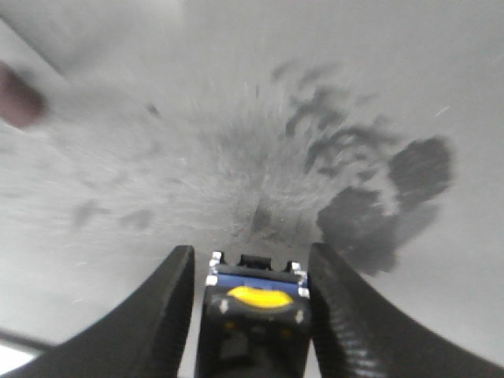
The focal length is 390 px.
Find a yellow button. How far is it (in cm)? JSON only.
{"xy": [261, 298], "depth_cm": 9.6}
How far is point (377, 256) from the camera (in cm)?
23.6
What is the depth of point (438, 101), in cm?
26.8
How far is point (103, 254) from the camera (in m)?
0.246
